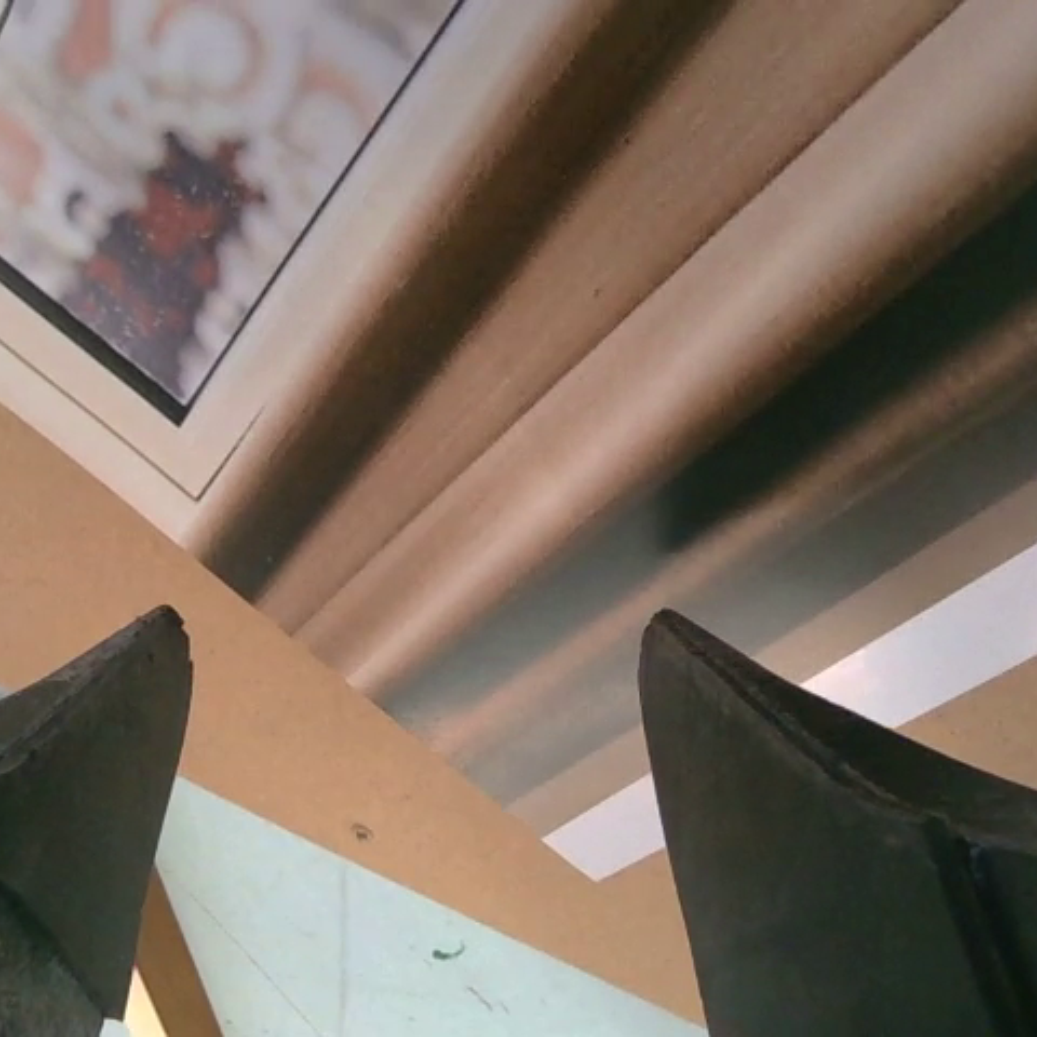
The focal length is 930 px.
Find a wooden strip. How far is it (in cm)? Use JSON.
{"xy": [1022, 70], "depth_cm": 11.2}
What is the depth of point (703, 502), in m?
0.152
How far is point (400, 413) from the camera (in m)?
0.162
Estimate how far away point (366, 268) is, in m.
0.151
